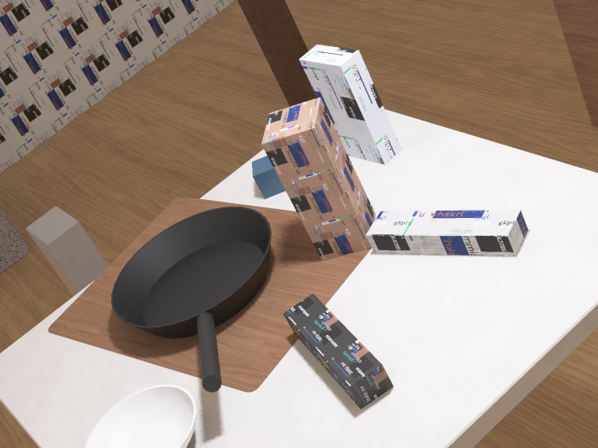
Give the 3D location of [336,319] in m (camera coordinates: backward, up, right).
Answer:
(-1.253, -0.111, 0.044)

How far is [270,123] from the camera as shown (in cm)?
134.9

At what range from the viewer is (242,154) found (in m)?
3.59

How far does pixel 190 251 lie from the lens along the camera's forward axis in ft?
5.12

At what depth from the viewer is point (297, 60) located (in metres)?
2.81

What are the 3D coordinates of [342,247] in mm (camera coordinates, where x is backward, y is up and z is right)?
(-1403, -30, 57)

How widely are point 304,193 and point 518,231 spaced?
268 millimetres

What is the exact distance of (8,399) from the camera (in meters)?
1.47

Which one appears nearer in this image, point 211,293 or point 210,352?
point 210,352

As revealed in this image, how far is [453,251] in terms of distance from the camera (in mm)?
1313

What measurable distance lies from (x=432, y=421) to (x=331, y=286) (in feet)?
0.97

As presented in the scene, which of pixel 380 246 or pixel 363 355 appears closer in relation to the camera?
pixel 363 355

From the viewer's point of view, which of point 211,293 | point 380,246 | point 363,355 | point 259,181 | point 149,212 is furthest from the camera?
point 149,212

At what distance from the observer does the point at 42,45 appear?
4.26 metres

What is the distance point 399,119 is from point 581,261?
0.49 meters

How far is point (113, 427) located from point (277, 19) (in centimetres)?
164.6

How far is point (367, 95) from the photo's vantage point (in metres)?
1.49
